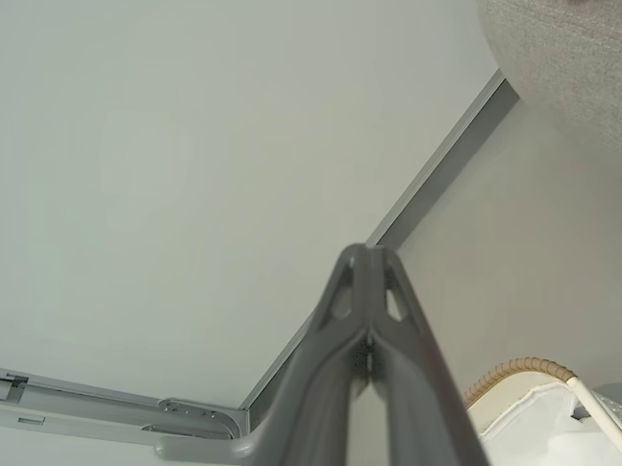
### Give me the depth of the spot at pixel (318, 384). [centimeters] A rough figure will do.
Somewhere near 7 cm.

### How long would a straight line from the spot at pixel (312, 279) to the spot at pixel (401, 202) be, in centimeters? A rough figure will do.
About 21 cm, straight-line.

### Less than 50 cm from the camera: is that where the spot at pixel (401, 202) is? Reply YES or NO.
NO.

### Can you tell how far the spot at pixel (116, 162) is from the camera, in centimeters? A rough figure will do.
That's 66 cm.

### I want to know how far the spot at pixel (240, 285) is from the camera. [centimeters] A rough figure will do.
82 cm or so.

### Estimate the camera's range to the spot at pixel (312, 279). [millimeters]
Depth: 834 mm.

